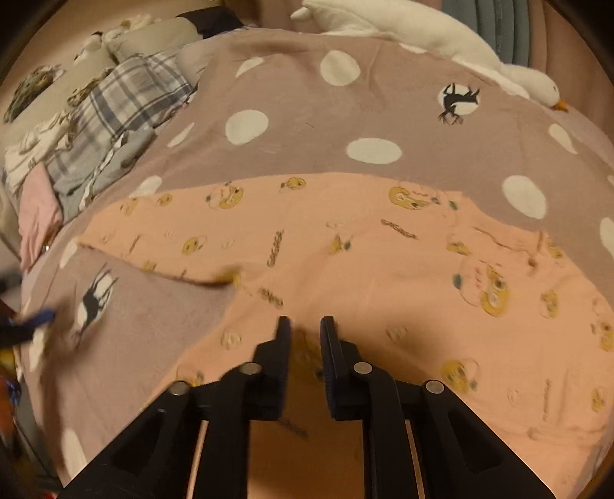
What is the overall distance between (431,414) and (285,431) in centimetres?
8.8

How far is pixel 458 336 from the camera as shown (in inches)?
4.90

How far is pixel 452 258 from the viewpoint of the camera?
0.158 m

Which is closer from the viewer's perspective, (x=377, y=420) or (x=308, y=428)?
(x=377, y=420)

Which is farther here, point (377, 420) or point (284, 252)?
point (284, 252)

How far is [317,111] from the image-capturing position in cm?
30.1

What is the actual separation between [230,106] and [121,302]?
13.18 inches

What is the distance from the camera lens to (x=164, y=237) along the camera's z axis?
0.724 ft

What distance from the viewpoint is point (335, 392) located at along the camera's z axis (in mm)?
68

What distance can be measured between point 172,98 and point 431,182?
780 mm

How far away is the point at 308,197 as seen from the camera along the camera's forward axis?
0.698 ft

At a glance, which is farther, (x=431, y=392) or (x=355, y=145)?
(x=355, y=145)

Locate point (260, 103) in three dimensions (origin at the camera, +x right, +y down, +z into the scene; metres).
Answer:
(-0.075, -0.260, 0.314)

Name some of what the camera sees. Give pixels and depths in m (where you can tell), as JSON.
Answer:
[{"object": "pink long-sleeved baby garment", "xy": [383, 268], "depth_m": 0.162}, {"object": "mauve spotted bedspread", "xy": [307, 84], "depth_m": 0.300}, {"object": "white goose plush", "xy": [422, 30]}]

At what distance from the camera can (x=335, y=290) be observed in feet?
0.508

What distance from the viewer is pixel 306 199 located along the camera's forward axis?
210 mm

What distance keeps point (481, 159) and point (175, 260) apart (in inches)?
14.42

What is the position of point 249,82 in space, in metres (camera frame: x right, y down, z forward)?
(-0.101, -0.320, 0.319)
